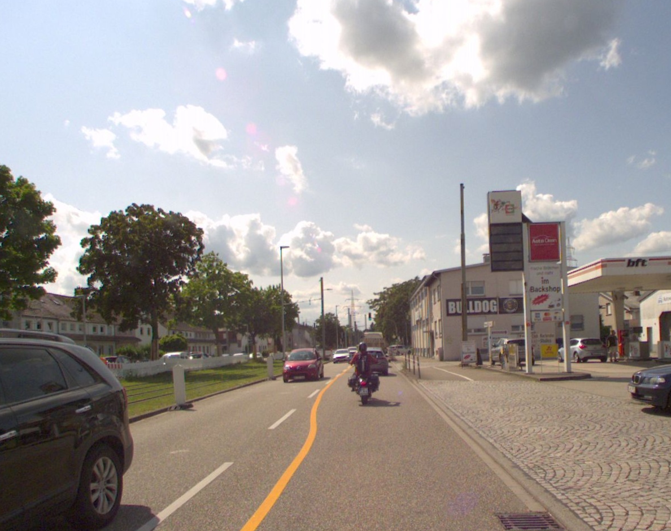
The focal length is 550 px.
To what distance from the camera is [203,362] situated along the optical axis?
47.5m

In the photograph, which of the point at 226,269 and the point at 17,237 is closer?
the point at 17,237

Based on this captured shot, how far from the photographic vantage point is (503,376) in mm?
21375

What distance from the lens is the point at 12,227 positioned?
2225 centimetres

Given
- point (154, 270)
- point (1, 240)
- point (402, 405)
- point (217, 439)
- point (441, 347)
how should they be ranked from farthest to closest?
1. point (441, 347)
2. point (154, 270)
3. point (1, 240)
4. point (402, 405)
5. point (217, 439)

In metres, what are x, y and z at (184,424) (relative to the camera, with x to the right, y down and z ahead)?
(-3.23, 3.39, 11.67)

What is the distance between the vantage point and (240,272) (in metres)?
61.2

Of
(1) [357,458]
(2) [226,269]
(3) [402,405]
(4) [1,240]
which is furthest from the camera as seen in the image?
(2) [226,269]

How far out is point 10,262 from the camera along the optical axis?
79.0ft

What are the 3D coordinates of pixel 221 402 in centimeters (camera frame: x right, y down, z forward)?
(-337, 404, 1607)

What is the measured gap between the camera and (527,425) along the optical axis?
30.4 ft

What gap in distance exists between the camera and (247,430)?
10044 mm

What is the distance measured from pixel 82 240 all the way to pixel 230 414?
30.1 meters

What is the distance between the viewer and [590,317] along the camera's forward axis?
177ft

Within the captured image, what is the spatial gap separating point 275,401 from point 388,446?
785cm

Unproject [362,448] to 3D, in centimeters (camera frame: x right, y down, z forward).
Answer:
(42, 274, 804)

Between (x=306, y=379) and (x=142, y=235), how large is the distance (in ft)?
56.1

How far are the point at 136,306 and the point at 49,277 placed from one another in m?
10.2

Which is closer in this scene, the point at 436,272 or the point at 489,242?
the point at 489,242

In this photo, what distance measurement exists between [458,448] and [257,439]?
3362mm

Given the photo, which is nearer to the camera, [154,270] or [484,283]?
[154,270]

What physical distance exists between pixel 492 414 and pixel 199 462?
20.5ft

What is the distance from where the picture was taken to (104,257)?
125 ft
